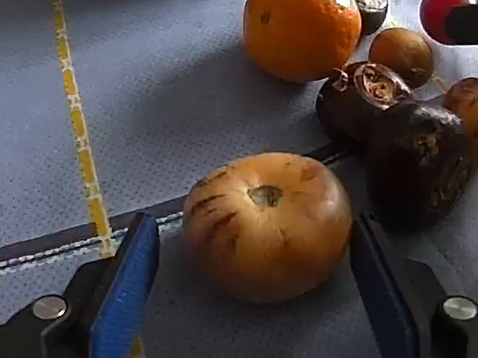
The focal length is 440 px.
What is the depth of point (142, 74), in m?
0.18
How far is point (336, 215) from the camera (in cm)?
11.5
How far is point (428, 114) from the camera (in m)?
0.13
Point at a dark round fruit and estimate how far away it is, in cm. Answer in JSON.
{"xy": [417, 144], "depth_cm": 12.5}
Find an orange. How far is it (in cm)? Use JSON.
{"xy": [301, 15], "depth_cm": 15.4}
